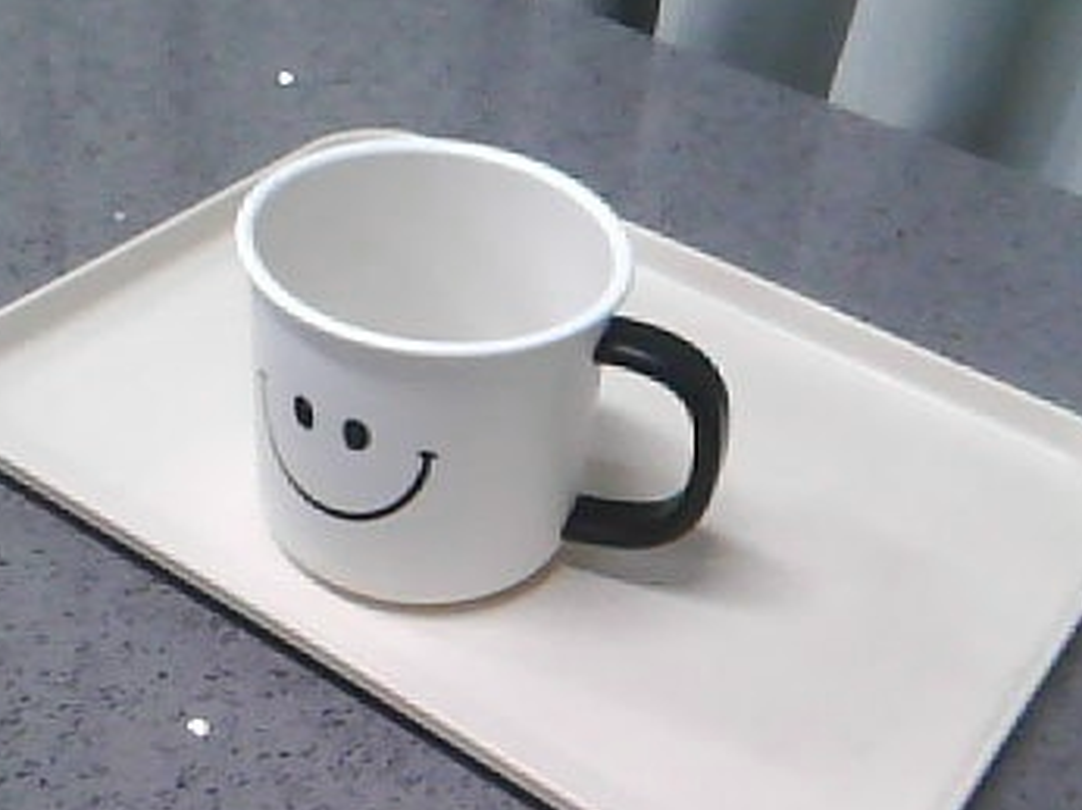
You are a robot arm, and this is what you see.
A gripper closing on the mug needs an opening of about 102 millimeters.
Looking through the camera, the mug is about 415 millimeters away.
